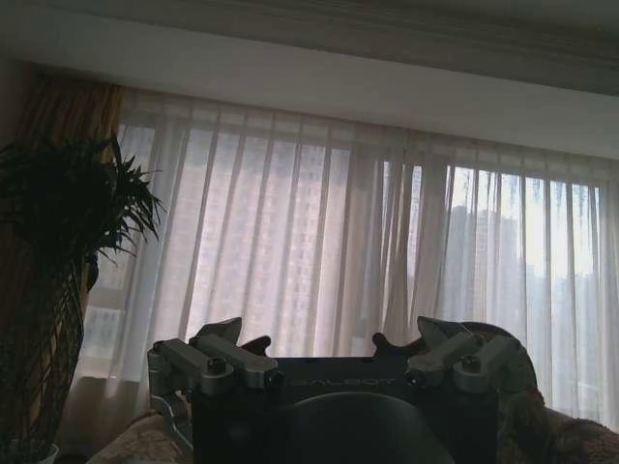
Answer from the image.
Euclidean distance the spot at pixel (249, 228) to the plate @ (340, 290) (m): No plate in this image
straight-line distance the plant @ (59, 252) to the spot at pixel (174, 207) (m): 0.89
